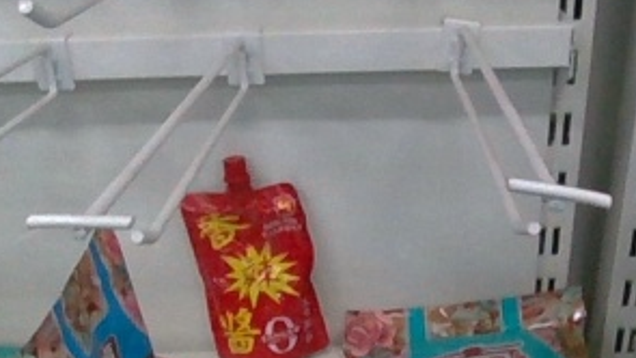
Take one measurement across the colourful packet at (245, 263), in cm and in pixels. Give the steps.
Physical size: about 9.2 cm
Edges: (202, 275), (312, 247)
Apparent size = sqrt((312 - 202)^2 + (275 - 247)^2) = 114 px
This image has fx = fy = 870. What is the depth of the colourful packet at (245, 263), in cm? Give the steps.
Depth = focal length * physical size / apparent size = 870 * 9.2 / 114 = 70.2 cm
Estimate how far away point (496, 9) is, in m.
0.615
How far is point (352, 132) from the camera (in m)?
0.659
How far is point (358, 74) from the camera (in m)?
0.634
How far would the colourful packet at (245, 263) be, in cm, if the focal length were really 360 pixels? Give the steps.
Depth = focal length * physical size / apparent size = 360 * 9.2 / 114 = 29.1 cm
